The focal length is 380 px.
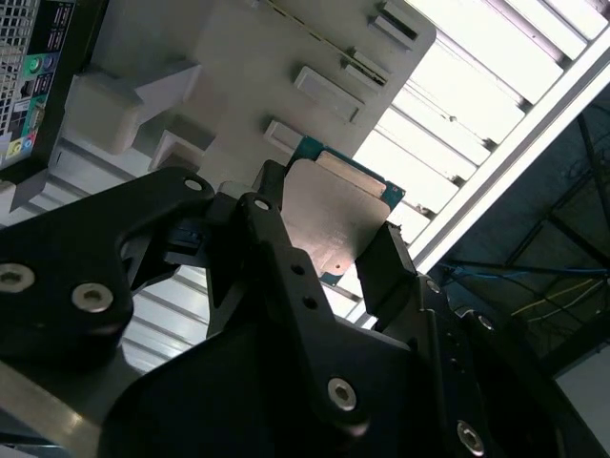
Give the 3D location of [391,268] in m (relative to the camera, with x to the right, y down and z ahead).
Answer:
(0.031, 0.015, 0.133)

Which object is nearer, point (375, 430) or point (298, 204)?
point (375, 430)

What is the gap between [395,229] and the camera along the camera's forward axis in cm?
14.5

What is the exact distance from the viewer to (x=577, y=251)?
131.2cm

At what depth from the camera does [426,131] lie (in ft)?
1.056

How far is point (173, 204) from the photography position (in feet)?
0.308

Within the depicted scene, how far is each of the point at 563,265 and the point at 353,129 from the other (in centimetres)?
137.7

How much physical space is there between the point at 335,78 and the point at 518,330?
1503 mm

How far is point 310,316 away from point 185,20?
28.1cm

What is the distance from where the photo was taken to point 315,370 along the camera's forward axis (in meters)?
0.062

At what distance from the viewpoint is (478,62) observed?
0.296m

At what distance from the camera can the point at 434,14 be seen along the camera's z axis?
10.99 inches

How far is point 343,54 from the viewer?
0.281 m

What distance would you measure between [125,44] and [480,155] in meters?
0.306

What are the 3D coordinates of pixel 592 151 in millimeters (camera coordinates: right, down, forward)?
(812, -213, 1049)

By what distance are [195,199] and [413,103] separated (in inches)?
10.23

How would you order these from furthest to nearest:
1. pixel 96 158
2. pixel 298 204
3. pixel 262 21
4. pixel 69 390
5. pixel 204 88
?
pixel 96 158
pixel 204 88
pixel 262 21
pixel 298 204
pixel 69 390

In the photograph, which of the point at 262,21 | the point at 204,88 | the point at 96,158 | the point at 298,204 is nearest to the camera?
the point at 298,204

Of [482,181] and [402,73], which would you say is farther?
[482,181]

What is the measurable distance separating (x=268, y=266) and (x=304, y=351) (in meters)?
0.024

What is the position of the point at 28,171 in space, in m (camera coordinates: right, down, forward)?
(-0.225, -0.046, 0.304)

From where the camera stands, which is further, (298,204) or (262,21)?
(262,21)

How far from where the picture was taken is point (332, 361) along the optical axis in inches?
2.60
